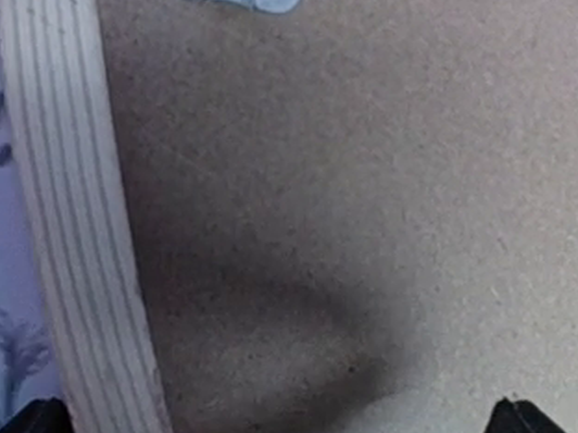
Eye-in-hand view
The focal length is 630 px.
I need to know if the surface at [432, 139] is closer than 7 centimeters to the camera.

no

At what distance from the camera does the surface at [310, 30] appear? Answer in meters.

I'd estimate 0.114 meters.

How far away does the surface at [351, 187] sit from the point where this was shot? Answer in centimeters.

Roughly 11.8 centimeters from the viewpoint.

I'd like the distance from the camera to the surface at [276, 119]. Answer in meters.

Close to 0.112 meters.

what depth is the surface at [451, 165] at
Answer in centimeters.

Around 12.7 centimeters.

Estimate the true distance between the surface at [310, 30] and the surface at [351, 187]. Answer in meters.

About 0.030 meters.

